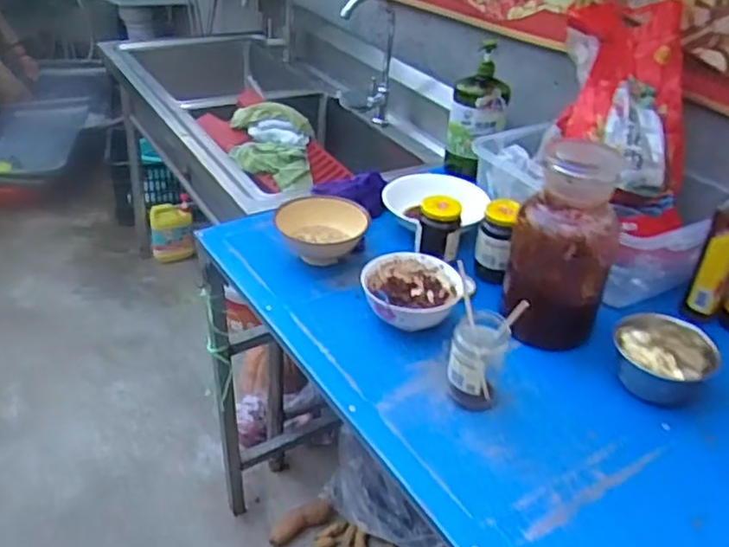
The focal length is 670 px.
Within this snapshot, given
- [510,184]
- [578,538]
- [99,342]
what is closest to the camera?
[578,538]

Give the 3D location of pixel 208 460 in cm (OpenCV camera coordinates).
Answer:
(-39.5, 47.3, 169.9)

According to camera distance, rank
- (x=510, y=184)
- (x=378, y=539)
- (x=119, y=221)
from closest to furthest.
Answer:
(x=510, y=184) < (x=378, y=539) < (x=119, y=221)

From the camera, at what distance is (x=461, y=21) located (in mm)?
1518

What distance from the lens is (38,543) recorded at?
1.464 metres

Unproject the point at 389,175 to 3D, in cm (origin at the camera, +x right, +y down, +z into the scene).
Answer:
(5.0, -19.6, 133.8)

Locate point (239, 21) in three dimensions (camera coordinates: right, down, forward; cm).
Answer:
(-50.1, -100.6, 267.0)

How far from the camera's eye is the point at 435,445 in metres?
0.806

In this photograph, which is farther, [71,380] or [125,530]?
[71,380]

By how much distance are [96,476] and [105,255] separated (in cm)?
95.0

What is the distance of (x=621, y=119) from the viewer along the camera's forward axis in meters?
1.042

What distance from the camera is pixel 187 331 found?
6.922 feet

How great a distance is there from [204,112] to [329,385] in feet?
3.342

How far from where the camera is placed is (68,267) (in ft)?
7.486

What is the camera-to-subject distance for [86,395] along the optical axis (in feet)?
6.000

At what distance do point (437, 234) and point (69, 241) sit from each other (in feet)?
6.044

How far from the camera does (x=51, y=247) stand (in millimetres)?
2391

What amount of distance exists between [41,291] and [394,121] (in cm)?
131.0

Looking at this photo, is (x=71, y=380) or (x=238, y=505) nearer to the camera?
(x=238, y=505)

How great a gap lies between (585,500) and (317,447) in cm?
106.1

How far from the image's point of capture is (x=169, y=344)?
2033 mm

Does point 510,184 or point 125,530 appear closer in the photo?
point 510,184

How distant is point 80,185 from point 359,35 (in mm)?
1318
